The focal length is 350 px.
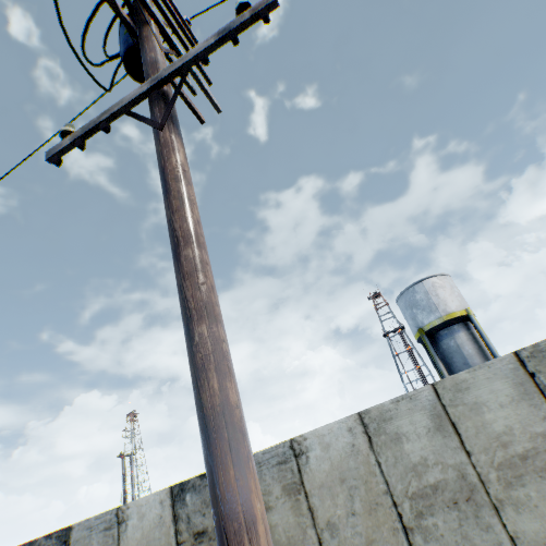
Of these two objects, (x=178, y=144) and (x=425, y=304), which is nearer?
(x=178, y=144)

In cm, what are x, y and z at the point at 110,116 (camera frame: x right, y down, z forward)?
(-136, -131, 307)

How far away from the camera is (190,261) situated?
202 cm

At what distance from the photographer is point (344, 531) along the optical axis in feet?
15.7

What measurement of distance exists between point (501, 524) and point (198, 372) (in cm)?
481

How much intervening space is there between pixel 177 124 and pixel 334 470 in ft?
16.6

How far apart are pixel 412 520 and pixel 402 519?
0.42ft

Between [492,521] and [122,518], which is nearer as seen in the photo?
[492,521]

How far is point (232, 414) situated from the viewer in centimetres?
156

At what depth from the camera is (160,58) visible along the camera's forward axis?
3.34 m

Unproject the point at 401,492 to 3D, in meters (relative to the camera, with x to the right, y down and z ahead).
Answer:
(1.80, 3.07, 4.67)

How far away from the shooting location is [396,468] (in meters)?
4.82

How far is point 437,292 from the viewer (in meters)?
22.4

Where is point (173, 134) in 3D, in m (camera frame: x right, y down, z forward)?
(-0.74, -1.03, 2.69)

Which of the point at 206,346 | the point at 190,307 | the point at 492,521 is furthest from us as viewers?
the point at 492,521

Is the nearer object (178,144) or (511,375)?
(178,144)

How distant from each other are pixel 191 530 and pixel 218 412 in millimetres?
5669

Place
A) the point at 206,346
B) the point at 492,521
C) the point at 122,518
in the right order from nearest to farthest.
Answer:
the point at 206,346 → the point at 492,521 → the point at 122,518

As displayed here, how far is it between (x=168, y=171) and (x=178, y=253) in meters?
0.71

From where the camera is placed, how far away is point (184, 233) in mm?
2134

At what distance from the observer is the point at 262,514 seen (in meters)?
1.38

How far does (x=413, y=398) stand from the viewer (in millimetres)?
5100

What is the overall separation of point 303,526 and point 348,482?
3.09 ft
